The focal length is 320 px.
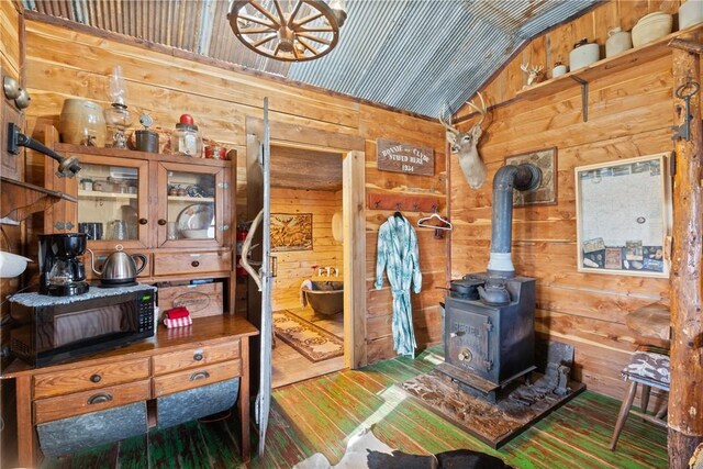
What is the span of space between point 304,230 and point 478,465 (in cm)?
462

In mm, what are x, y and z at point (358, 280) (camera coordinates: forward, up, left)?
(3020, -438, -68)

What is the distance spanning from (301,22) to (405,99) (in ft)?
6.30

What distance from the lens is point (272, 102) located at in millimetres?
2596

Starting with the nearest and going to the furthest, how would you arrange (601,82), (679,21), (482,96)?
(679,21)
(601,82)
(482,96)

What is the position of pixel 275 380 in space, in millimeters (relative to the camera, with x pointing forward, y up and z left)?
(2828, -1298, 678)

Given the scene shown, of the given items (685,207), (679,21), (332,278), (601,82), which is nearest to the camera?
(685,207)

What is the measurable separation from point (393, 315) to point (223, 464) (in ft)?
6.24

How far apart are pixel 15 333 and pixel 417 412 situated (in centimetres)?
236

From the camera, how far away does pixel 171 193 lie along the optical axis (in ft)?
6.38

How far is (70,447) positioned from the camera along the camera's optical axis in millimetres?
1455

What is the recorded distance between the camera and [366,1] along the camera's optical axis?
226cm

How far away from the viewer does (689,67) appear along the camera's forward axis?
1.63m

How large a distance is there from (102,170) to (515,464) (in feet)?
9.41

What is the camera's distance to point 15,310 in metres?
1.48

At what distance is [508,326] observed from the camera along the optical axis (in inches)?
93.3

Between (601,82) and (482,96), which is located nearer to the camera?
(601,82)

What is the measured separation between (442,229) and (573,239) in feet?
4.06

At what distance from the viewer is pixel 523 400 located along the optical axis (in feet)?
7.80

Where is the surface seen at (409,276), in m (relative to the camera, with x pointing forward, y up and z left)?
(3.24, -0.42, -0.59)

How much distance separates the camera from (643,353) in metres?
2.02

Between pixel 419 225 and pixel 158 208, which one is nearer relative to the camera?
pixel 158 208
